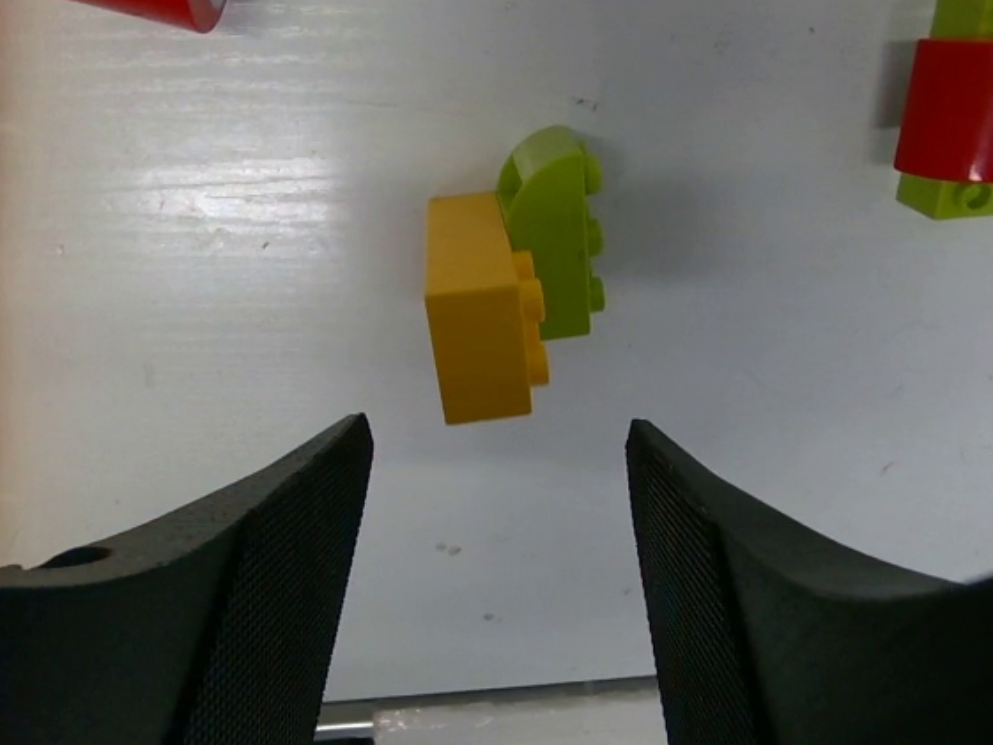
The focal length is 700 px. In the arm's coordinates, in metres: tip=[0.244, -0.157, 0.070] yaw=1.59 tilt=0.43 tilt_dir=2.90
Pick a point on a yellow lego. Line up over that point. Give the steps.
Yellow lego: at (484, 301)
Going straight down, the gripper lands at: (495, 426)
Gap right in the picture ≈ -0.002 m
Gap up in the picture ≈ 0.029 m
Picture right, in the arm's axes = (cos(yaw), sin(yaw)) = (cos(1.59), sin(1.59)) = (-0.019, 1.000)
Picture up, in the arm's axes = (-sin(yaw), cos(yaw)) = (-1.000, -0.019)
Move = gap right * picture right + gap up * picture up = -0.002 * (-0.019, 1.000) + 0.029 * (-1.000, -0.019) = (-0.029, -0.003) m
New position = tip + move = (0.244, -0.157) + (-0.029, -0.003) = (0.215, -0.160) m
Length of the move = sqrt((-0.029)^2 + (-0.003)^2) = 0.029 m
Already lined up (within 0.02 m)? 0.029 >= 0.02, so no
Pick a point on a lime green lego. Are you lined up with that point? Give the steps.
Lime green lego: at (551, 174)
Going straight down, the gripper lands at: (495, 426)
Gap right in the picture ≈ 0.015 m
Gap up in the picture ≈ 0.047 m
Picture right, in the arm's axes = (cos(yaw), sin(yaw)) = (cos(1.59), sin(1.59)) = (-0.019, 1.000)
Picture up, in the arm's axes = (-sin(yaw), cos(yaw)) = (-1.000, -0.019)
Move = gap right * picture right + gap up * picture up = 0.015 * (-0.019, 1.000) + 0.047 * (-1.000, -0.019) = (-0.047, 0.014) m
New position = tip + move = (0.244, -0.157) + (-0.047, 0.014) = (0.197, -0.143) m
Length of the move = sqrt((-0.047)^2 + 0.014^2) = 0.049 m
Lined up (within 0.02 m)? 0.049 >= 0.02, so no
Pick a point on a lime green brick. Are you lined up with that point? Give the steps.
Lime green brick: at (944, 200)
Going straight down, the gripper lands at: (495, 426)
Gap right in the picture ≈ 0.123 m
Gap up in the picture ≈ 0.036 m
Picture right, in the arm's axes = (cos(yaw), sin(yaw)) = (cos(1.59), sin(1.59)) = (-0.019, 1.000)
Picture up, in the arm's axes = (-sin(yaw), cos(yaw)) = (-1.000, -0.019)
Move = gap right * picture right + gap up * picture up = 0.123 * (-0.019, 1.000) + 0.036 * (-1.000, -0.019) = (-0.038, 0.122) m
New position = tip + move = (0.244, -0.157) + (-0.038, 0.122) = (0.206, -0.035) m
Length of the move = sqrt((-0.038)^2 + 0.122^2) = 0.128 m
Lined up (within 0.02 m)? 0.128 >= 0.02, so no
